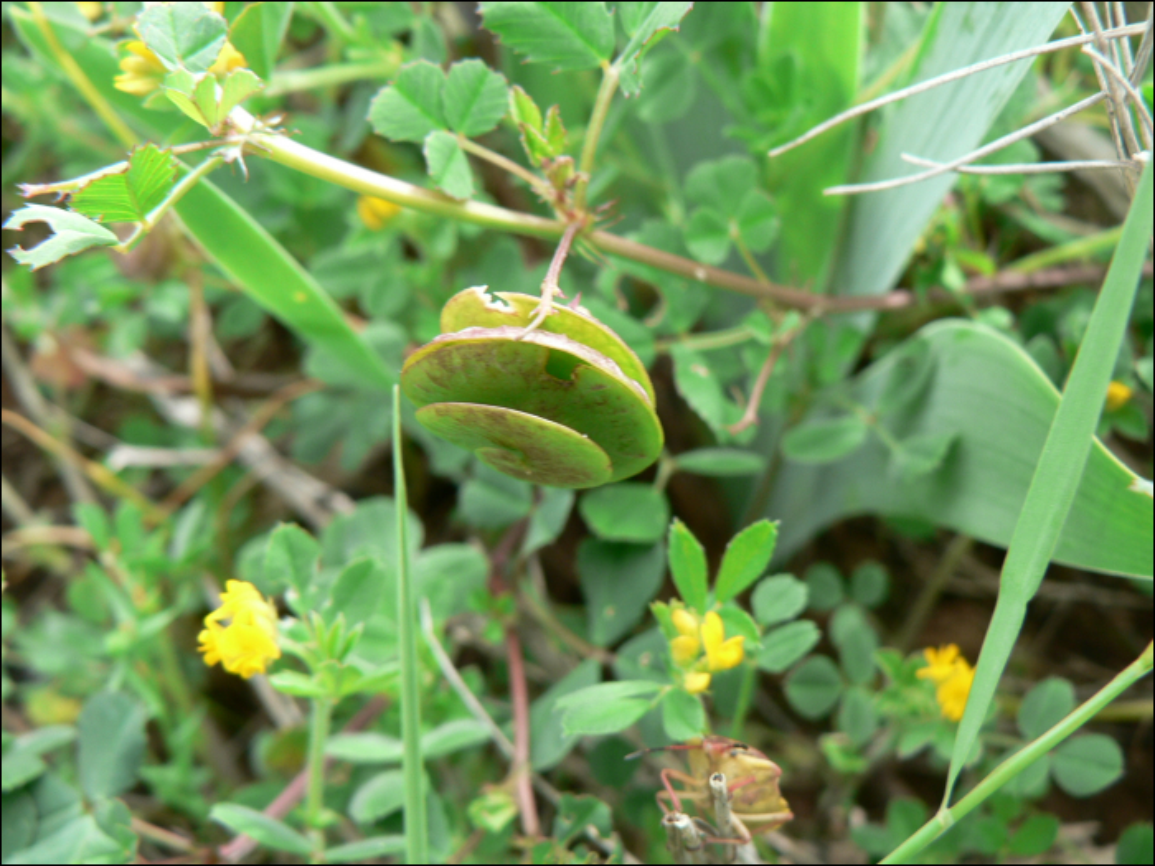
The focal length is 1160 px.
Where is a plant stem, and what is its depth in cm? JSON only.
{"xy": [546, 228], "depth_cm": 7.2}
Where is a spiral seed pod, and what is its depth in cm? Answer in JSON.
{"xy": [537, 393], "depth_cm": 5.9}
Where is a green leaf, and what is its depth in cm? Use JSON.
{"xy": [276, 281], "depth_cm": 8.6}
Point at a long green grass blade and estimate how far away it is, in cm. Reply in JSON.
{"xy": [410, 662], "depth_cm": 6.9}
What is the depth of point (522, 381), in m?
0.058
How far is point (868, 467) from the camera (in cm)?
9.6
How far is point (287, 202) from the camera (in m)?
0.114
